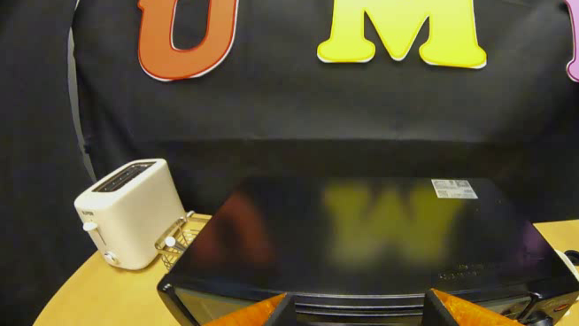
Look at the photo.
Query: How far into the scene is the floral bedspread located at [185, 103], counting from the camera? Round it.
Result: Floral bedspread not visible
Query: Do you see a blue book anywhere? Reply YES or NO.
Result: NO
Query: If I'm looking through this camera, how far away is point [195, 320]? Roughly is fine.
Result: Roughly 188 mm
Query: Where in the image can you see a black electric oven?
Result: [367, 241]
